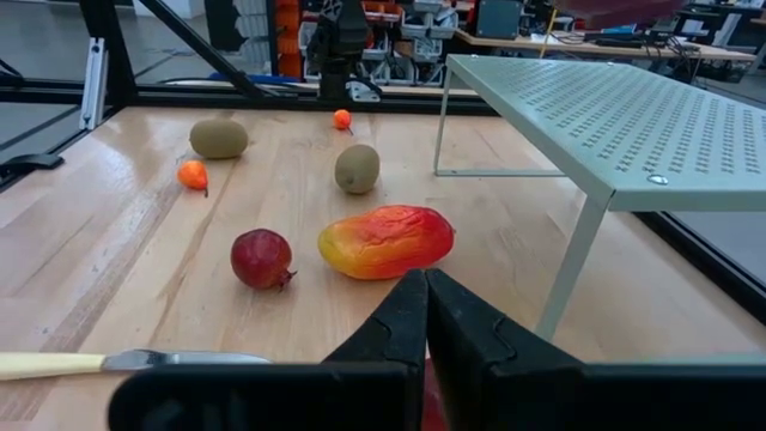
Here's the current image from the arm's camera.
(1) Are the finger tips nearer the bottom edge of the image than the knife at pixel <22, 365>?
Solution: No.
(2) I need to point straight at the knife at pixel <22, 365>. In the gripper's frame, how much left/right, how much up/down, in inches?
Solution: 9.6 inches left and 4.7 inches down.
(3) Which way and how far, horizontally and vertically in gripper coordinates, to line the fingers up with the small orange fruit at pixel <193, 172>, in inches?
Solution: 9.2 inches left and 2.1 inches down.
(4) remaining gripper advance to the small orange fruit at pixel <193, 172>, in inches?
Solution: 13.3 inches.
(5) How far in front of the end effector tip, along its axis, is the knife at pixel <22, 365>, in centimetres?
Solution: 9.8 centimetres.
